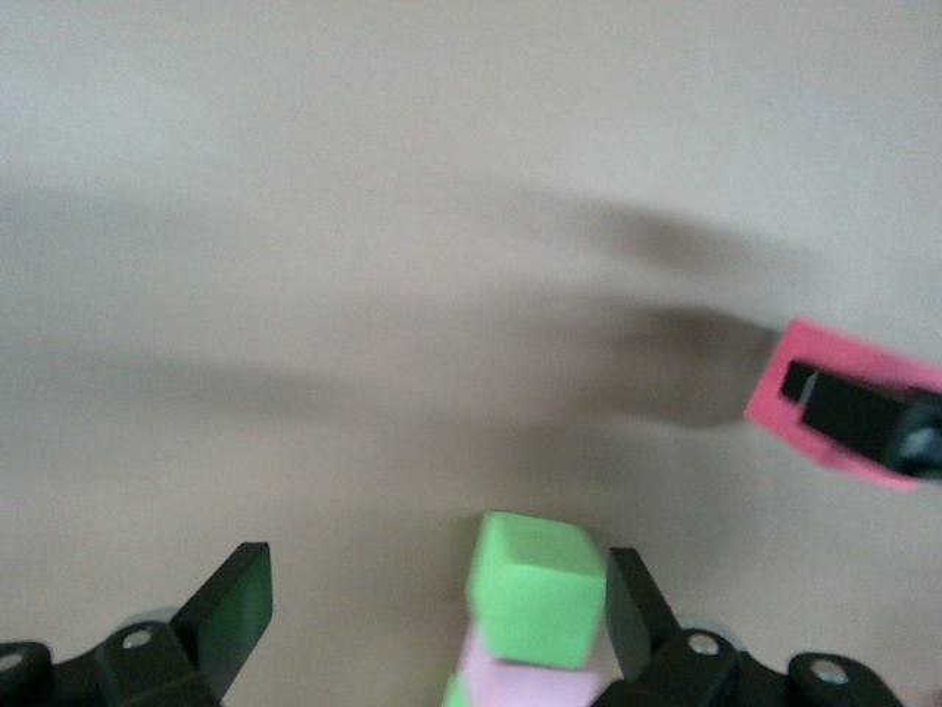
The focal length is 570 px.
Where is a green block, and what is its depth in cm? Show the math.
Location: (537, 570)
Edges: (524, 661), (548, 520)
Apparent span = sqrt((548 - 524)^2 + (661 - 520)^2) = 143 px
True span ≈ 7.9 cm
Depth = focal length * true span / apparent span = 570 * 7.9 / 143 = 31.5 cm
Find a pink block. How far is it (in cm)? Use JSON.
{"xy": [498, 684], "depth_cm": 31.5}
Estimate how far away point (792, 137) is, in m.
0.319
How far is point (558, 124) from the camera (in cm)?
30.2
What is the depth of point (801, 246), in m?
0.335
